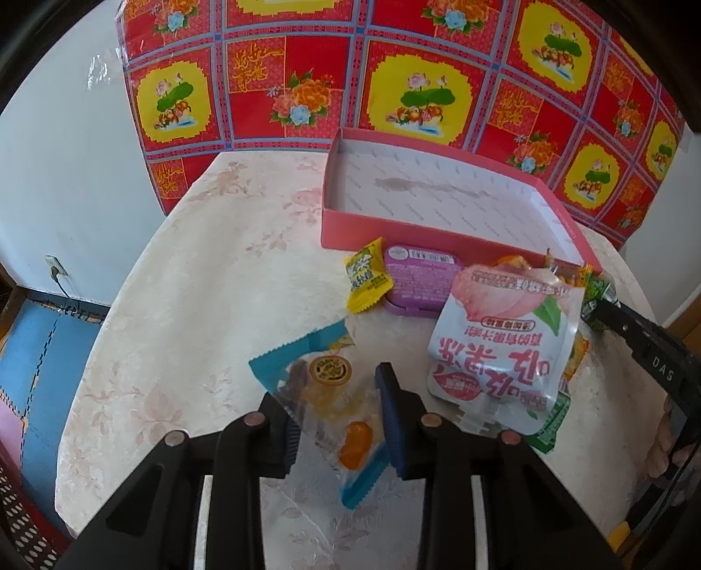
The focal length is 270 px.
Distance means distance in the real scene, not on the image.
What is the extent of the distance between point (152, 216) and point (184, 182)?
0.118 metres

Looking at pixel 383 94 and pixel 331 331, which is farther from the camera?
pixel 383 94

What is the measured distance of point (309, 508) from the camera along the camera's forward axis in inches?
3.65

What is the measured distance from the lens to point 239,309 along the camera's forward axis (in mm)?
149

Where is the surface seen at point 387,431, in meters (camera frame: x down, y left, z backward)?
(0.045, -0.016, -0.082)

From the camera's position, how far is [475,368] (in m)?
0.104

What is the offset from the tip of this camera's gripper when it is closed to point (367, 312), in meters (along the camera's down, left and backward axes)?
(-0.027, -0.016, -0.026)

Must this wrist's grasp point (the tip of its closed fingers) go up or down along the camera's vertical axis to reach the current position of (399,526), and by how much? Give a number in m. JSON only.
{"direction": "down", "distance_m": 0.071}

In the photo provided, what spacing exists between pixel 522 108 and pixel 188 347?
39.5 cm

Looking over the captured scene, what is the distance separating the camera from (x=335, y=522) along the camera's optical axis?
89 millimetres

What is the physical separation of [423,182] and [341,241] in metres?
0.143

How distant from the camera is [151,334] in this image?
13.1 centimetres

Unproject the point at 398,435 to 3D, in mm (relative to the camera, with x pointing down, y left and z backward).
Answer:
(41, -18, -72)

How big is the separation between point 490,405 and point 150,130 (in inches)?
17.48

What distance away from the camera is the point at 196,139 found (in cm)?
26.0

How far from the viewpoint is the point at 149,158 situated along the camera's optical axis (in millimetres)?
270

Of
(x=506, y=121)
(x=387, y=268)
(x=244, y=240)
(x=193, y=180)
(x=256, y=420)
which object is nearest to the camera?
(x=256, y=420)

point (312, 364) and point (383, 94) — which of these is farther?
point (383, 94)

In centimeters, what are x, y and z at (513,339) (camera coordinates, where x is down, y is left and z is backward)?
(1.8, -7.6, -9.9)

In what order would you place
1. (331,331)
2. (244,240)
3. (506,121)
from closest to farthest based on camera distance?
(331,331)
(244,240)
(506,121)

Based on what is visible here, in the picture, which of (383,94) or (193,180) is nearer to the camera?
(383,94)

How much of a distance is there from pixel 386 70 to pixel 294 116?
0.375 feet

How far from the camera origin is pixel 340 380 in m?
0.091

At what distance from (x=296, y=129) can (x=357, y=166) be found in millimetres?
89

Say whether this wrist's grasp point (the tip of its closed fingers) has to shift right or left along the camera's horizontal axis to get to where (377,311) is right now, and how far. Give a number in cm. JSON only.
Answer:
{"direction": "right", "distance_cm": 2.2}

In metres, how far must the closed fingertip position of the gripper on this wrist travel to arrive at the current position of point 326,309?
0.038

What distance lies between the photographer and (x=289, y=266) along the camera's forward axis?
172 millimetres
